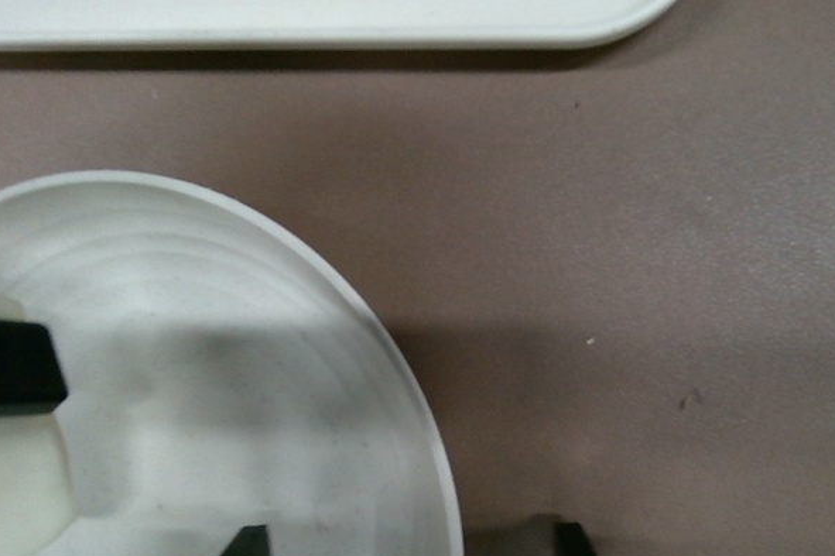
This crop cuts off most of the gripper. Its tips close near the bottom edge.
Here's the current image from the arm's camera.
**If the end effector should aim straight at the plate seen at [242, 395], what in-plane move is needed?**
Correction is 0.053 metres to the left and 0.042 metres up.

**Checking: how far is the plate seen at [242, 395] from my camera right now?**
Roughly 0.168 metres.

